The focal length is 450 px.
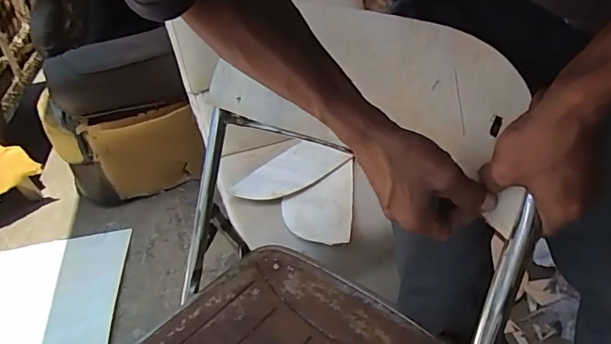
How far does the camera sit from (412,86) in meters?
0.470

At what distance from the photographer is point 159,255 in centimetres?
133.2

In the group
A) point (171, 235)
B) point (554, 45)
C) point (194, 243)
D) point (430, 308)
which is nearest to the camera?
point (554, 45)

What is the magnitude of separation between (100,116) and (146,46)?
25.5 centimetres

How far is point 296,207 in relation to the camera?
95.9 cm

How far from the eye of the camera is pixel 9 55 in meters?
1.816

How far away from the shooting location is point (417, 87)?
0.466 metres

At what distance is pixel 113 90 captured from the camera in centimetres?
134.3

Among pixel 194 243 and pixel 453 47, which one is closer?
pixel 453 47

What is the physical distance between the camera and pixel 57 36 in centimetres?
132.0

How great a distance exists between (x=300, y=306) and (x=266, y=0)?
0.406 meters

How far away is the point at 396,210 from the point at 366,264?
0.562 m

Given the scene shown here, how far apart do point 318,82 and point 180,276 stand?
1.043m

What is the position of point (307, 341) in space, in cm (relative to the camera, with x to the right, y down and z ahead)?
(0.3, 21.6, 57.7)

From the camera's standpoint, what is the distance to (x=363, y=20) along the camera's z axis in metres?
0.490

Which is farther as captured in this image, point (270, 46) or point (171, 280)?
point (171, 280)

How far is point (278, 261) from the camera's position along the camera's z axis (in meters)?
0.697

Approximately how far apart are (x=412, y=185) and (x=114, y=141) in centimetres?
127.3

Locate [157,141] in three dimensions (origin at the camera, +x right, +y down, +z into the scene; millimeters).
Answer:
(-498, -104, 1523)

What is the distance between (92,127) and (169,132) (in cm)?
25.4

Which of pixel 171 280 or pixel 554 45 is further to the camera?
pixel 171 280

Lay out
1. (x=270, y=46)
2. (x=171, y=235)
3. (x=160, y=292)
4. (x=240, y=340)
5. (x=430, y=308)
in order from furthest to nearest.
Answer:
(x=171, y=235) → (x=160, y=292) → (x=240, y=340) → (x=430, y=308) → (x=270, y=46)

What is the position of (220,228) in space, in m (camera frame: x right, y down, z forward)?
(-0.128, 0.084, 0.679)
